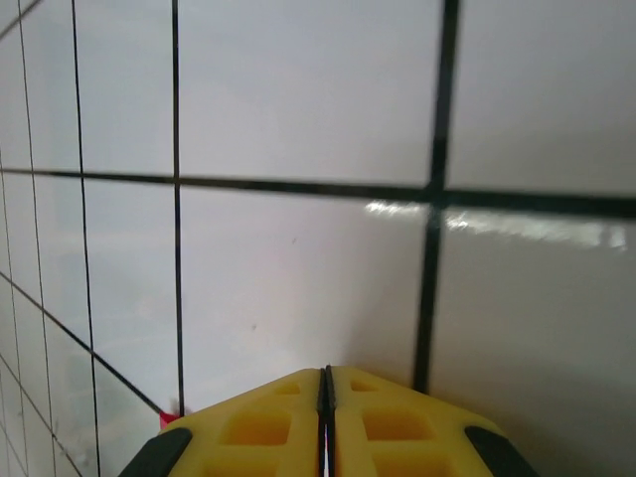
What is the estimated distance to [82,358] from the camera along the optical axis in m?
0.23

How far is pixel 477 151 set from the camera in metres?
0.07

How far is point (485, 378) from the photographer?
73 mm

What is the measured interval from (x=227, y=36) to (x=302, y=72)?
35mm

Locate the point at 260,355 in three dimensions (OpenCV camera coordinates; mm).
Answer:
(-17, 34, 118)

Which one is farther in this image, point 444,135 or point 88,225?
point 88,225

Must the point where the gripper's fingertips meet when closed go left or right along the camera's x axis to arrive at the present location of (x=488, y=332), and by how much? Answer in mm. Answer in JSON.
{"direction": "right", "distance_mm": 30}

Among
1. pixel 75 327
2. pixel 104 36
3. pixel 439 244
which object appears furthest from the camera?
pixel 75 327

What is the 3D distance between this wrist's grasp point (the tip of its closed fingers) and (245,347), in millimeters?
39

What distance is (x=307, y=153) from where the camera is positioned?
0.10 meters

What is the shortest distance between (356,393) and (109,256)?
0.16 meters

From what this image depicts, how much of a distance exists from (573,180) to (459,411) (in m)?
0.04

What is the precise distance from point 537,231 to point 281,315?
0.07 metres

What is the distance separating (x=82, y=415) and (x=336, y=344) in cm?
22.9

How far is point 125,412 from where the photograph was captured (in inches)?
7.74

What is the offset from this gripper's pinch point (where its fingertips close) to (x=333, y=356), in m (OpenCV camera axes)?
(0.002, -0.006, 0.006)

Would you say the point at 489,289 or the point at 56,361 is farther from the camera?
the point at 56,361

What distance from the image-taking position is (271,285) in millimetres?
112

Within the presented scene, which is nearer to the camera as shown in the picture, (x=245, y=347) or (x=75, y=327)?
(x=245, y=347)

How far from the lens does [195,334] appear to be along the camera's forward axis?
14.3 centimetres

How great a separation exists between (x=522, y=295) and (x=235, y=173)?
8.4 centimetres

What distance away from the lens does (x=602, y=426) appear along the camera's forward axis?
0.06m

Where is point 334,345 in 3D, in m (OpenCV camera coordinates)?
(0.004, 0.026, 0.098)

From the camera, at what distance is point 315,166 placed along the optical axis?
0.10 metres

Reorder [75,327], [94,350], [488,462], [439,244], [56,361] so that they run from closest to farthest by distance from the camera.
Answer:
[488,462] → [439,244] → [94,350] → [75,327] → [56,361]

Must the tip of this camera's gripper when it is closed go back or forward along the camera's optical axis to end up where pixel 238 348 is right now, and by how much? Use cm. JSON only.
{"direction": "forward", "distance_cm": 3.3}

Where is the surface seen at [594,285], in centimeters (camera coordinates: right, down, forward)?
(4.3, 0.7, 6.0)
